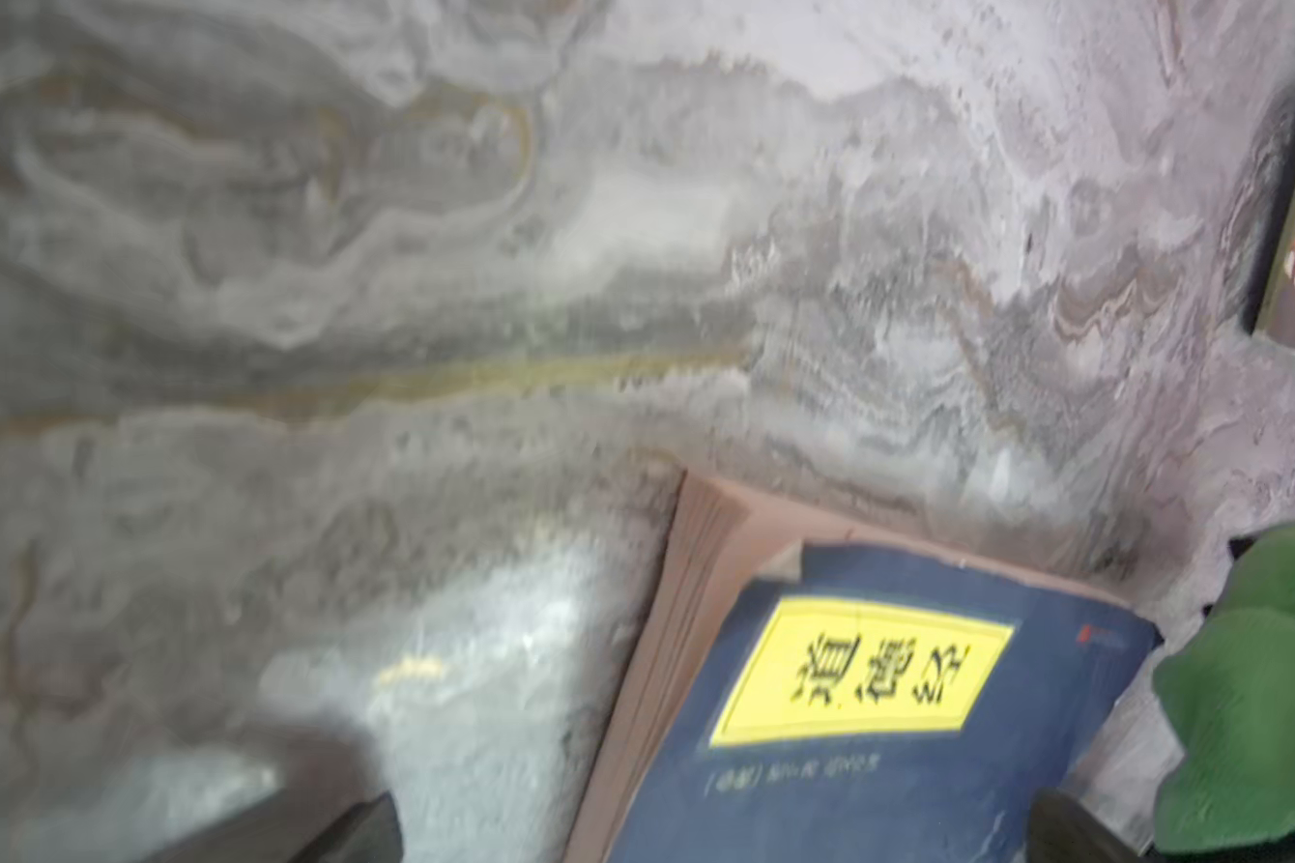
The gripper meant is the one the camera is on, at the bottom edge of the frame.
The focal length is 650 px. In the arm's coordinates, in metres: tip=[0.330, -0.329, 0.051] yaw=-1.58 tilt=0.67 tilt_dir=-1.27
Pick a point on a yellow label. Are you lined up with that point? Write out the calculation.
Yellow label: pixel (851, 669)
Spot straight below the gripper: (599, 700)
Error right in the image ~ 0.054 m
Error up in the image ~ -0.008 m, ignoring height (the point only appears above the landing spot because of the viewpoint)
Image right, in the arm's axes = (cos(yaw), sin(yaw)) = (cos(-1.58), sin(-1.58)) = (-0.009, -1.000)
Image up, in the arm's axes = (-sin(yaw), cos(yaw)) = (1.000, -0.009)
Move = error right * image right + error up * image up = 0.054 * (-0.009, -1.000) + (-0.008) * (1.000, -0.009) = (-0.008, -0.054) m
Goal = tip + move = (0.330, -0.329) + (-0.008, -0.054) = (0.322, -0.383) m
Length of the move = sqrt((-0.008)**2 + (-0.054)**2) = 0.055 m
Lined up (within 0.02 m)? 0.055 >= 0.02, so no
